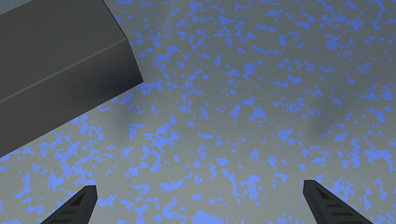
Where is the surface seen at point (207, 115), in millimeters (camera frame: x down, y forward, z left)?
(2, 212, -6)

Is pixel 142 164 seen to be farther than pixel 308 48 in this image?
No

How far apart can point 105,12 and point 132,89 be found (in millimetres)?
52

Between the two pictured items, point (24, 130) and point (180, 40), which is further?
point (180, 40)

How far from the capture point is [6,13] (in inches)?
7.45

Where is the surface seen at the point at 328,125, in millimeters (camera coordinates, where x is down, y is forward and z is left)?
(8, 206, -76)

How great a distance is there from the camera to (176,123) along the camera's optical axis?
0.691 ft

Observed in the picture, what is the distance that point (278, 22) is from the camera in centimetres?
23.7

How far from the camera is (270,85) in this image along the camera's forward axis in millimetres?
218

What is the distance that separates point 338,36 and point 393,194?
0.336ft

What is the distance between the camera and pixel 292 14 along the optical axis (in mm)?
239

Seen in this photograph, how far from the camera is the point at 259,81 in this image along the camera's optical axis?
22.0 cm

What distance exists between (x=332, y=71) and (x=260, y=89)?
0.05m

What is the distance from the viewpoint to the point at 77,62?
0.17 metres

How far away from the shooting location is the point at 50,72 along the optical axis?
0.569 feet

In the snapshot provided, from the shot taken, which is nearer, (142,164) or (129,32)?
(142,164)

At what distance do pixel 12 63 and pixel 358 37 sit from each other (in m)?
0.20
